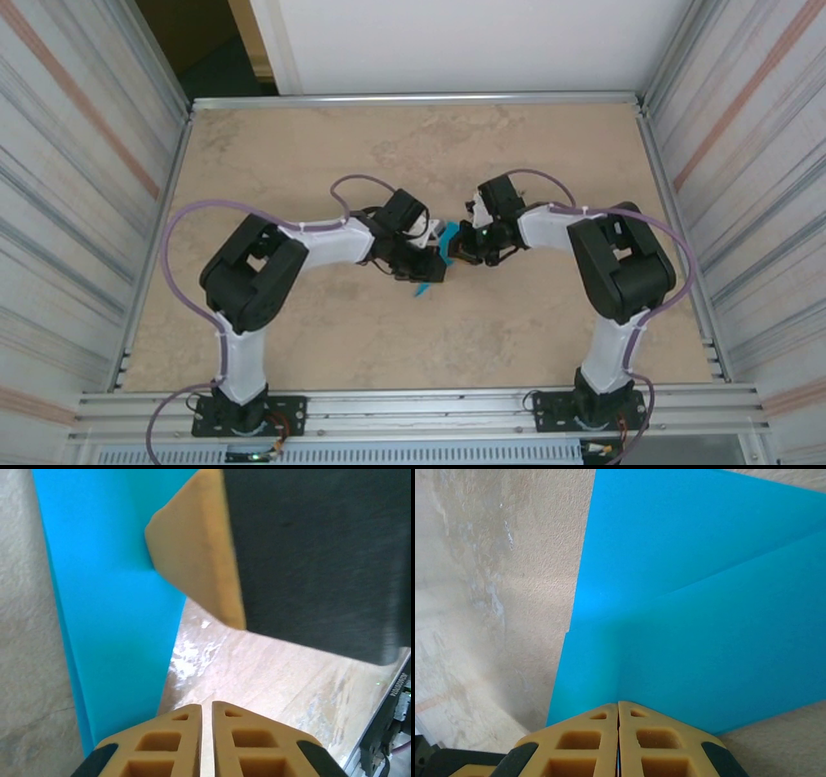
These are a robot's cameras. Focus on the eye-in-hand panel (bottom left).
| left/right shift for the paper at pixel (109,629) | left: 3 cm |
